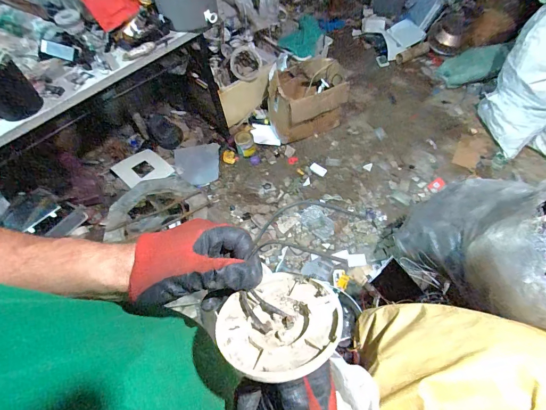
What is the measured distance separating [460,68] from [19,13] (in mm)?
2337

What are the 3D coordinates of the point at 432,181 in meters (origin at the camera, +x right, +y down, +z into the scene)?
(0.824, -0.120, 1.560)

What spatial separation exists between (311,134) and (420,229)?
1.010m

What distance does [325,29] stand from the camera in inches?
94.71

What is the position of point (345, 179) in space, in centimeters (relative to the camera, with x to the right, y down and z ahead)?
(39.2, -13.6, 162.8)

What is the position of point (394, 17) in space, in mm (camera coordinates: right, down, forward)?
(928, -1431, 2301)

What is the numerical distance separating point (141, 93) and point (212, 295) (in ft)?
5.485

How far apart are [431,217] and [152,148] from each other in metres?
1.524

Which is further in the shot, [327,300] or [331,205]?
[331,205]

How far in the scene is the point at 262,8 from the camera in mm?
1616

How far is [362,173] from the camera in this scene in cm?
163.9

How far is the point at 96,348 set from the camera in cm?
23.8

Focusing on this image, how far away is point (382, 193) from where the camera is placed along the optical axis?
5.089 feet

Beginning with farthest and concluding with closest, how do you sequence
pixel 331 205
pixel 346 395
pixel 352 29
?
pixel 352 29 > pixel 331 205 > pixel 346 395

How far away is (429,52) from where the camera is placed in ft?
7.022

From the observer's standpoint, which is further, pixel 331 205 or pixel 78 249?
pixel 331 205

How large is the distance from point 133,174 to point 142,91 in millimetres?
457

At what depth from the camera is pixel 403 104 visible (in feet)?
6.289

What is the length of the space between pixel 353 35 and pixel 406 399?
2538 millimetres

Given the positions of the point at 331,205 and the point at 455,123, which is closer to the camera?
the point at 331,205

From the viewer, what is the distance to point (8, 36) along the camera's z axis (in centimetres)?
119.4

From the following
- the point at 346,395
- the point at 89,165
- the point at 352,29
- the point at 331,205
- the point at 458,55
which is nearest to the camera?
the point at 346,395

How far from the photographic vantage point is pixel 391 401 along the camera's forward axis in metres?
0.589
